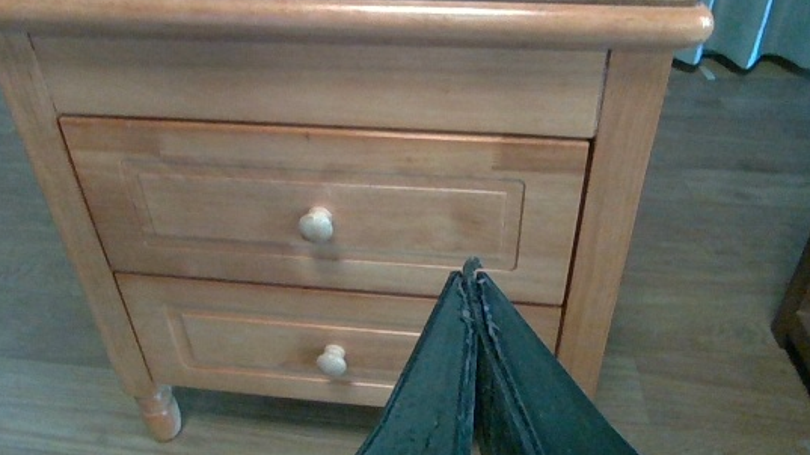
[request] Looking at the image, how far left or right of the fingertips is the knob at pixel (332, 363)? Roughly is fine. Use a full sentence.
[reply] The left/right gap between the gripper fingers and the knob at pixel (332, 363) measures 7 centimetres left.
[request] How far must I push the gripper forward so the fingertips line up with the drawer at pixel (190, 198)? Roughly is fine. Use a full sentence.
[reply] The remaining forward travel before the fingers are even with the drawer at pixel (190, 198) is 30 centimetres.
[request] The knob at pixel (332, 363): still ahead of the fingertips after they advance 40 centimetres in the direction they face?
[reply] nope
[request] lateral delta fingertips to the drawer at pixel (190, 198)
Roughly is fine. Use a full sentence.
[reply] The lateral offset of the drawer at pixel (190, 198) from the gripper fingertips is 17 centimetres left.
